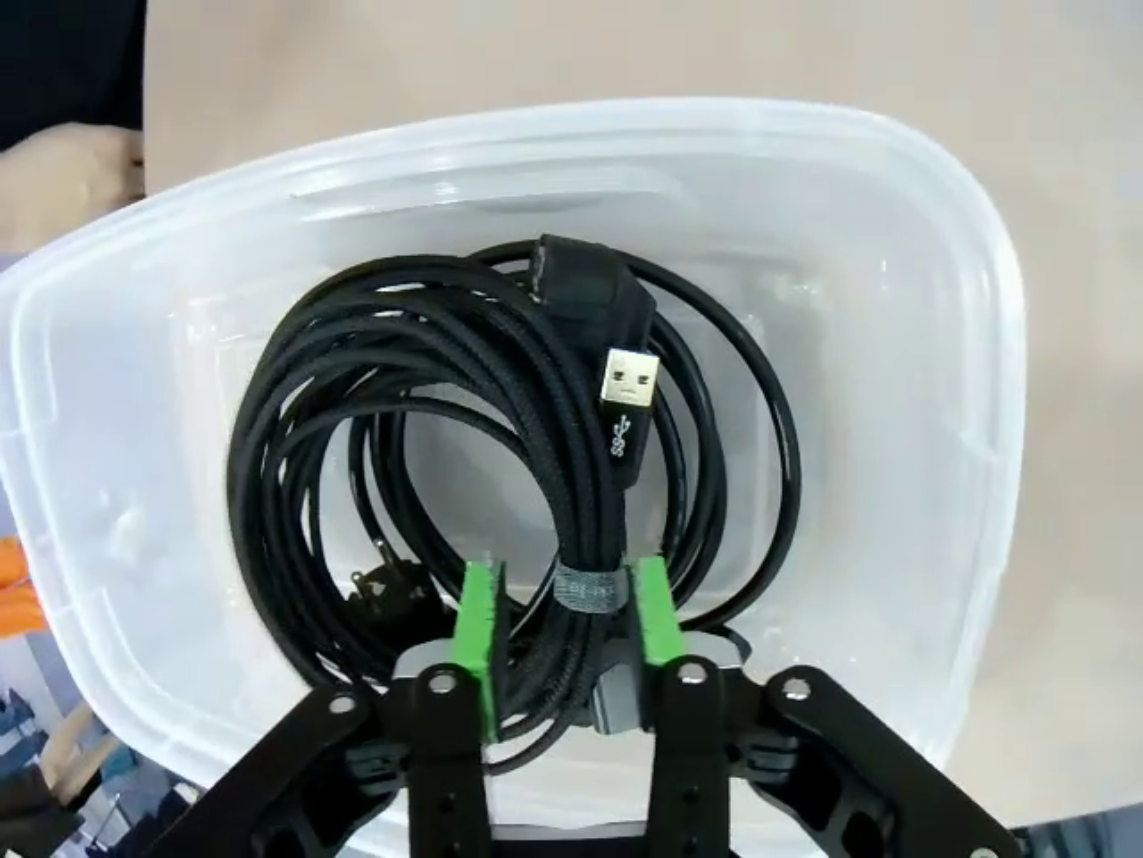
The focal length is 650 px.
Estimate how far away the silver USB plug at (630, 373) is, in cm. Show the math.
Physical size ≈ 1.4 cm
Opposite edges: (624, 405), (635, 353)
Size in the image = √((635 − 624)² + (405 − 353)²) = 53 px
Depth = focal length × physical size ÷ size in the image = 650 × 1.4 ÷ 53 = 17.2 cm
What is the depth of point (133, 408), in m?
0.25
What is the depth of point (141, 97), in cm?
26.2
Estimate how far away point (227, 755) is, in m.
0.21
